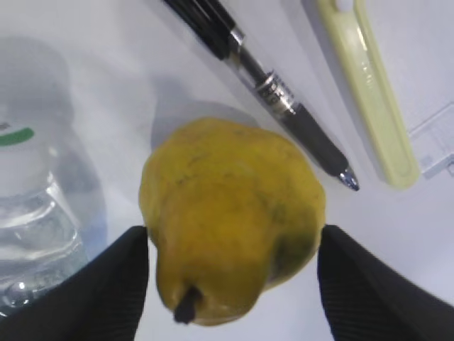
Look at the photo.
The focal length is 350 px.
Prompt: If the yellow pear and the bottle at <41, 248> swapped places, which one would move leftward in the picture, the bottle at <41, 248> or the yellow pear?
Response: the yellow pear

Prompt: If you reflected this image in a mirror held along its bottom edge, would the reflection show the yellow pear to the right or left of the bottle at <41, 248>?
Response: right

